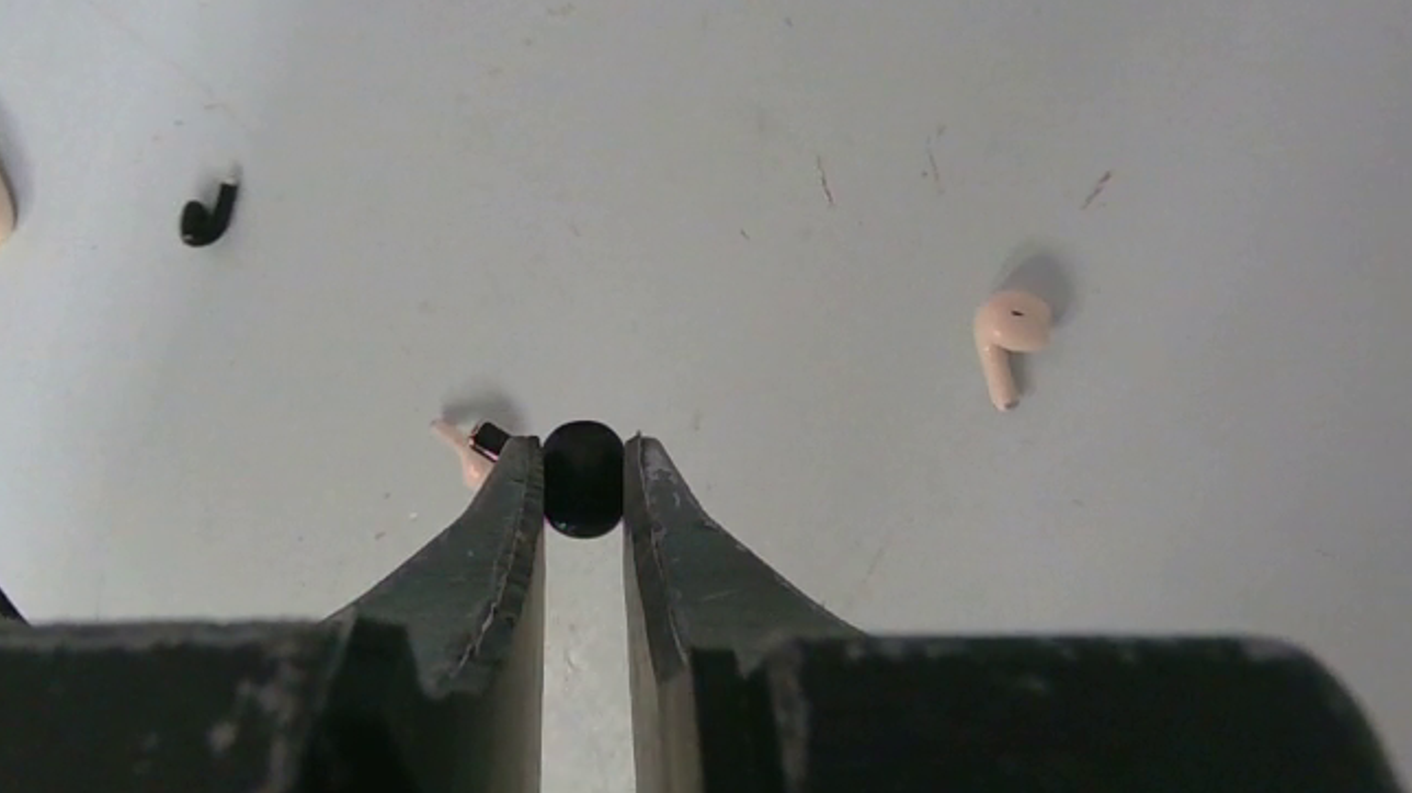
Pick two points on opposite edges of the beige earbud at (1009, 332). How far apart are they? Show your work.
True span ≈ 2.4 cm
Edges: (987, 379), (1028, 294)
Apparent span = √((1028 − 987)² + (379 − 294)²) = 94 px
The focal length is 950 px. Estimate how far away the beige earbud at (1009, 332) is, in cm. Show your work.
Depth = focal length × true span / apparent span = 950 × 2.4 / 94 = 24.3 cm
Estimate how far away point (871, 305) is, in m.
0.260
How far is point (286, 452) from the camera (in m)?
0.376
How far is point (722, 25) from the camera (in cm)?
26.4
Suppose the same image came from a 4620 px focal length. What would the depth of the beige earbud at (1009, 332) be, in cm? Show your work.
Depth = focal length × true span / apparent span = 4620 × 2.4 / 94 = 118.0 cm
